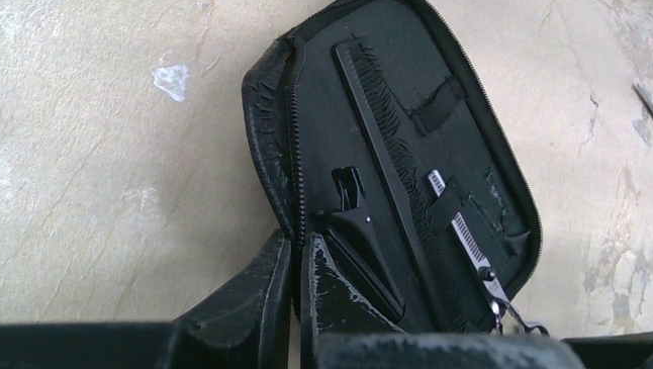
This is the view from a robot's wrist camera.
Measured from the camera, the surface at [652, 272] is 37.8 cm away.
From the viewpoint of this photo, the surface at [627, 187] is 37.5 cm away.
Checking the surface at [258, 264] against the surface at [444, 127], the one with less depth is the surface at [258, 264].
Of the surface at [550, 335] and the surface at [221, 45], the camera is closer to the surface at [221, 45].
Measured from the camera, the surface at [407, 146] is 23.4 cm away.
